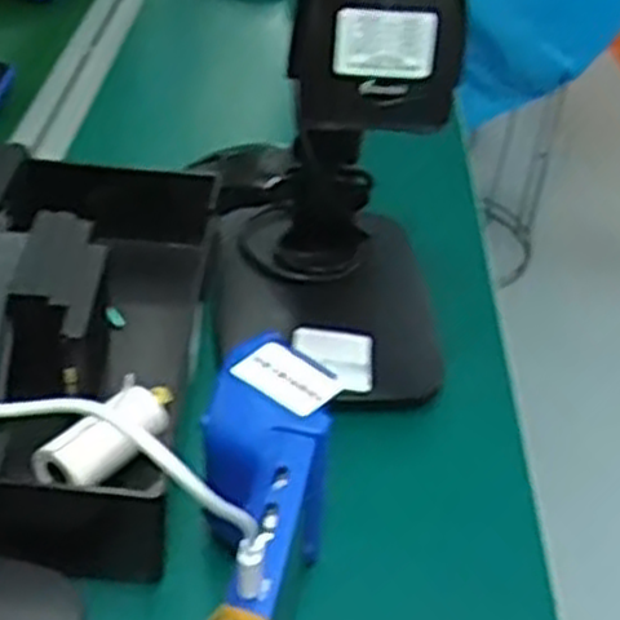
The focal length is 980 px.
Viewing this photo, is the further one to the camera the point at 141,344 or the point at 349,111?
the point at 141,344

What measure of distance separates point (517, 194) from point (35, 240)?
1.61m

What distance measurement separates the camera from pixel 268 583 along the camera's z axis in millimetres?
320

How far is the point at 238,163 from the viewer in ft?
2.30

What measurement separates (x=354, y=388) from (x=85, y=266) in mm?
150

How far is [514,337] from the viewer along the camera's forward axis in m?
2.40

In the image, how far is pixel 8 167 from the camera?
54.2 cm

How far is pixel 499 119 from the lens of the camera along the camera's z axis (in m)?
1.69

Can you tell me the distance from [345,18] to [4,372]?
224mm

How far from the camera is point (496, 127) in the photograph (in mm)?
1712

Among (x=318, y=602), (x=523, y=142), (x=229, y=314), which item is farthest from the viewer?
(x=523, y=142)

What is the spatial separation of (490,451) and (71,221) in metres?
0.24

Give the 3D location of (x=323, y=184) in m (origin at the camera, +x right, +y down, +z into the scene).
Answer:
(0.007, -0.069, 0.537)

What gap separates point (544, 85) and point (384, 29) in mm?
1270

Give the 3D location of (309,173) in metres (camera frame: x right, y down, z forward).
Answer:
(0.000, -0.075, 0.539)

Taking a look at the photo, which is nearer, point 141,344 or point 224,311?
point 141,344

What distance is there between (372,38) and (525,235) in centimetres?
175.3

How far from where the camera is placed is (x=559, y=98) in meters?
1.73

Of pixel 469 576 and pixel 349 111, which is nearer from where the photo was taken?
pixel 349 111

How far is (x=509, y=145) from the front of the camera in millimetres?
1808

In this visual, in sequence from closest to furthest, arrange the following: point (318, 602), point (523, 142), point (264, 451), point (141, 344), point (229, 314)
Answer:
point (264, 451) → point (318, 602) → point (141, 344) → point (229, 314) → point (523, 142)

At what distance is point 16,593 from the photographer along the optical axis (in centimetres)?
37.4

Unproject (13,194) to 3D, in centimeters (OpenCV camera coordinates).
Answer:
(-16.6, -6.5, 54.2)
